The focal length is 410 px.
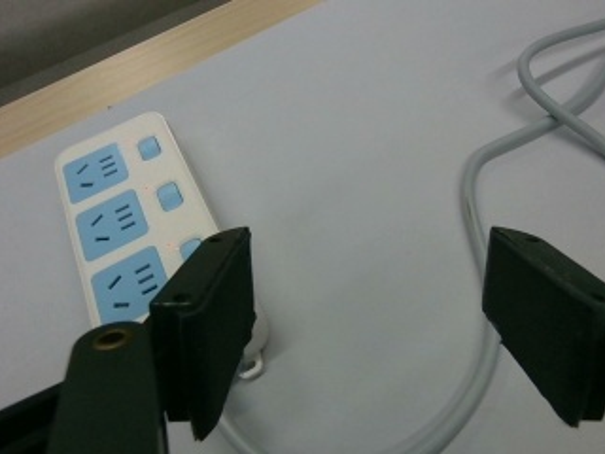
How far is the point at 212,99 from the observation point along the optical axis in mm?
314

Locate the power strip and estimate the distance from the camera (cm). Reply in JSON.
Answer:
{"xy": [120, 222], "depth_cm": 22.6}

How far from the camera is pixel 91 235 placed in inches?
8.85

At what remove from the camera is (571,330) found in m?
0.07

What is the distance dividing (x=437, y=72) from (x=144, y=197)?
8.58 inches

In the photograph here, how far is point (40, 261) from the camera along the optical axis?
258 mm

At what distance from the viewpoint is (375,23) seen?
0.34 meters

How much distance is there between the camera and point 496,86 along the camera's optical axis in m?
0.28

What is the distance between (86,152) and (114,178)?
1.36 inches

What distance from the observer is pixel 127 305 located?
20.0cm

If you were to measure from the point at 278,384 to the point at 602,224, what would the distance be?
19.4cm

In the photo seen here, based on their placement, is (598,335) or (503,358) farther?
(503,358)

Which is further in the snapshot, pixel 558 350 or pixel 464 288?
pixel 464 288

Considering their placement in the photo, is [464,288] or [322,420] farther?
[464,288]

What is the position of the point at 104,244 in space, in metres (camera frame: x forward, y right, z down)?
(0.220, -0.101, 0.009)

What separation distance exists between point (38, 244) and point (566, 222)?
1.027 feet

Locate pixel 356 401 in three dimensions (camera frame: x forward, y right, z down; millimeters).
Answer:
(187, 25, 81)

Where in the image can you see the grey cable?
[541,122]

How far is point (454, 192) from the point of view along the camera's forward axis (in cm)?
23.8
